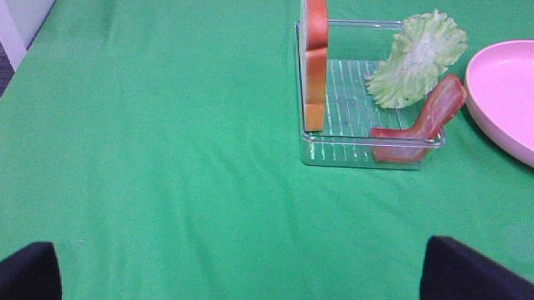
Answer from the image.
fingertips to the bread slice @ (313, 26), full move in tool frame pls
Answer in metres.
Answer: It needs 0.070 meters right, 0.034 meters up and 0.316 meters forward.
